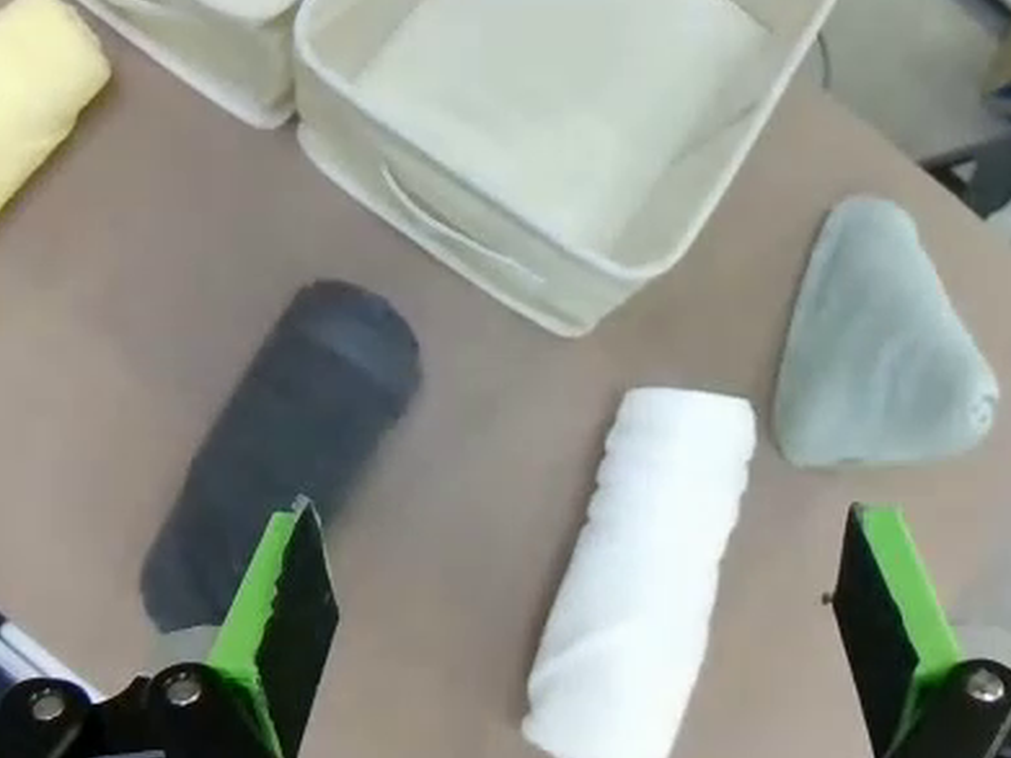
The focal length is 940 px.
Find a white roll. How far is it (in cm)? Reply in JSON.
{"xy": [624, 642], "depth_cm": 46.2}
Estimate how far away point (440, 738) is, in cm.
49.9
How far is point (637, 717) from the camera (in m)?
0.455
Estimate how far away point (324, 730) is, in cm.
48.4
